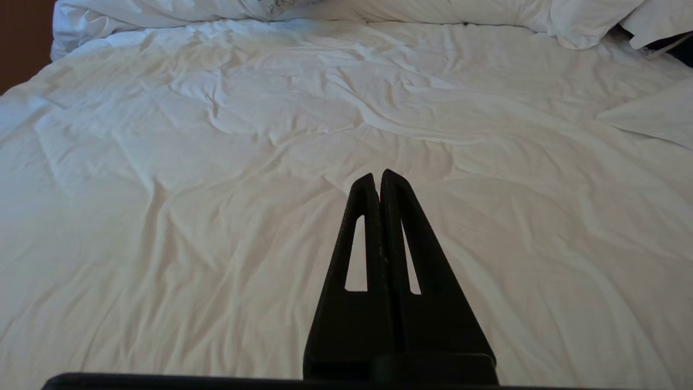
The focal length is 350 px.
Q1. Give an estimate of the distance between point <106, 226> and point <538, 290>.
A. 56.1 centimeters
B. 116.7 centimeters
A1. A

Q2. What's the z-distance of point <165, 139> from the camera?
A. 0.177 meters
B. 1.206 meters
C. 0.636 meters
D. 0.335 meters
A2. C

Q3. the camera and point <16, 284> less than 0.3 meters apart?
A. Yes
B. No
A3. B

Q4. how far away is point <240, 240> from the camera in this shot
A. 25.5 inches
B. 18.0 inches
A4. B

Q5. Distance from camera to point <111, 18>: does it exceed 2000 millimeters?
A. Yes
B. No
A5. B

